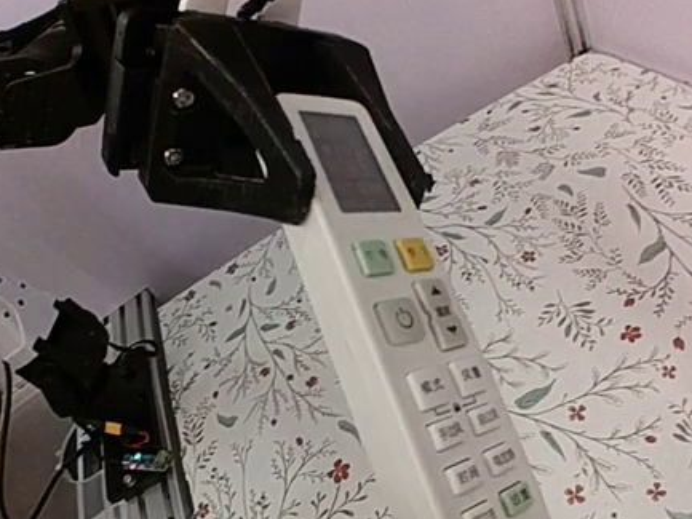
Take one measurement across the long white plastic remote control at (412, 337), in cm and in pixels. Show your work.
True size: about 3.5 cm
Endpoints: (336, 368), (462, 318)
Apparent size = sqrt((462 - 336)^2 + (368 - 318)^2) = 136 px
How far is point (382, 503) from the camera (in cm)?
37.6
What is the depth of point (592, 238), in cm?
45.7
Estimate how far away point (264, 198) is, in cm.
14.9
